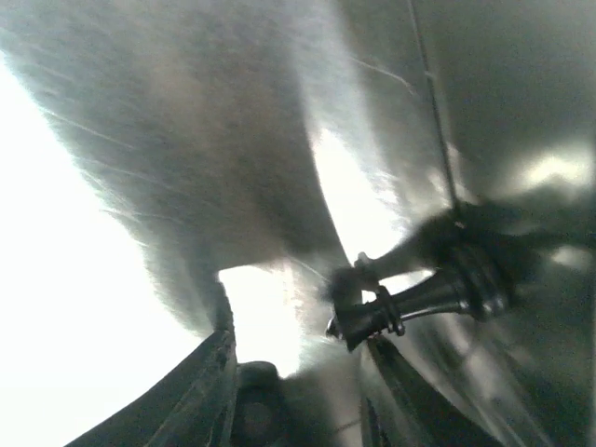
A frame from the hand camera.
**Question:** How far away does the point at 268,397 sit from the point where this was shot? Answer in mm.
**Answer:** 103mm from the camera.

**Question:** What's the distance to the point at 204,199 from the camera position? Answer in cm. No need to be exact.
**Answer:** Close to 8cm.

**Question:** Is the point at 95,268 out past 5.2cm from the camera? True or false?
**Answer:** True.

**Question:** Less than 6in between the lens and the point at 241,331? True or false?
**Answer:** True.

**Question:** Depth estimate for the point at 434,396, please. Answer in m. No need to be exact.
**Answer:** About 0.06m from the camera.

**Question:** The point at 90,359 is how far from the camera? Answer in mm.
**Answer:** Somewhere near 90mm.

